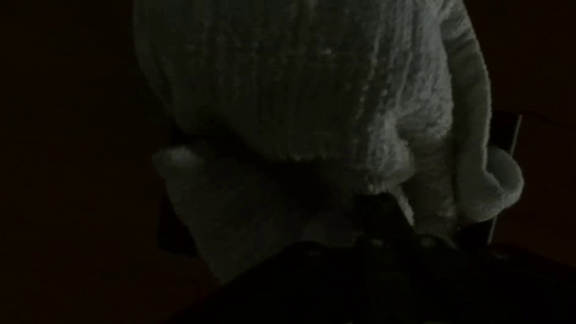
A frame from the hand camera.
<question>Determine whether the spot at (286,25) or the spot at (43,180) is closer to the camera. Reply in plain English.</question>
<answer>From the camera's viewpoint, the closer of the spot at (286,25) and the spot at (43,180) is the spot at (286,25).</answer>
<question>Estimate the distance between the camera and the spot at (80,205). No need to be exact. Reply in plain English.</question>
<answer>The spot at (80,205) appears at a camera distance of 0.31 meters.</answer>
<question>Camera-to-spot at (392,5) range? No need to be exact. Reply in plain English.</question>
<answer>The distance between the camera and the spot at (392,5) comes out to 0.14 meters.</answer>
